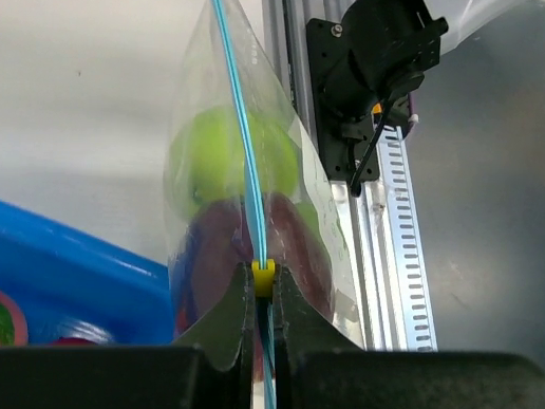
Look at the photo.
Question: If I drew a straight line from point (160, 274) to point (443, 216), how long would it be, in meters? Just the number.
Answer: 0.375

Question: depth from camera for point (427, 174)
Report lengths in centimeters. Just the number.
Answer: 50.4

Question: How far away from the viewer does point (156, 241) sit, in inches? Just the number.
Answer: 14.3

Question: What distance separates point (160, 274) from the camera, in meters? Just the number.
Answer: 0.236

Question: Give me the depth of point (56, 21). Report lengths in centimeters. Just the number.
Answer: 38.7

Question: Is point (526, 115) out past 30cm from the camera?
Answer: yes

